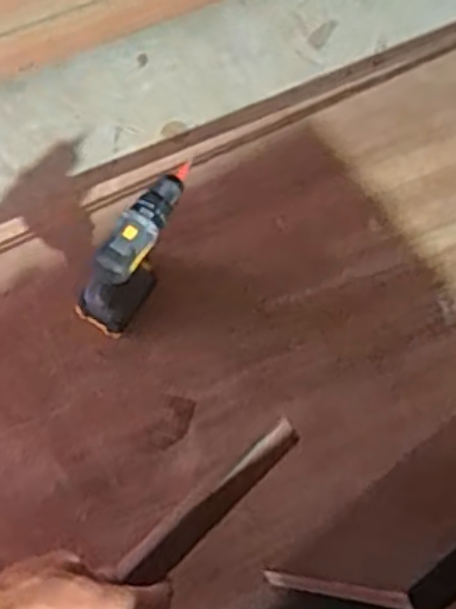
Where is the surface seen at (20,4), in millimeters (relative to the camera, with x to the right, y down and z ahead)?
(-340, -492, 1258)

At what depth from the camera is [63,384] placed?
43.53 inches

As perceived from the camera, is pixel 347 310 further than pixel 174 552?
Yes

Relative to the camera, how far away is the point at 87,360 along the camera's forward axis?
3.684ft

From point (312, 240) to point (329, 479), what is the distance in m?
0.361

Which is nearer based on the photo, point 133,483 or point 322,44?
point 133,483

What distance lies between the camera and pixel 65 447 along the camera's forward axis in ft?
3.540

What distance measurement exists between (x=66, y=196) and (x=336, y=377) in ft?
1.719

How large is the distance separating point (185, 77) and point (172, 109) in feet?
0.273

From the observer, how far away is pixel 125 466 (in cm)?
108.2

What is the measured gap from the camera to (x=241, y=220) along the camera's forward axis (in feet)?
4.113

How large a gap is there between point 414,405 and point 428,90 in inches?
21.53

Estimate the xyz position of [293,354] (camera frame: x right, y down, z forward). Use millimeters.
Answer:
(91, 71, 1184)

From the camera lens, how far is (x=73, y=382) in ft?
3.641

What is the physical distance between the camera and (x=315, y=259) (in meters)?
1.253

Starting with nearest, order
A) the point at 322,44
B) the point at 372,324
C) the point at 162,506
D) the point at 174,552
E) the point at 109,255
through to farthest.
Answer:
the point at 174,552 < the point at 109,255 < the point at 162,506 < the point at 372,324 < the point at 322,44

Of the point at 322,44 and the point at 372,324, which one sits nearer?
the point at 372,324

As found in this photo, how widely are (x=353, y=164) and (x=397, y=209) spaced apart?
10.2cm

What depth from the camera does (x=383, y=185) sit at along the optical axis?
129.8cm

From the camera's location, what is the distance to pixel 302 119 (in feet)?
4.457

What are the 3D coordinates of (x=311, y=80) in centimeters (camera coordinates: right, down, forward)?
(15.2, -41.5, 148.5)

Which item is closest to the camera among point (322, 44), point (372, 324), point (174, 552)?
point (174, 552)

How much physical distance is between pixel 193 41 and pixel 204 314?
2.120ft
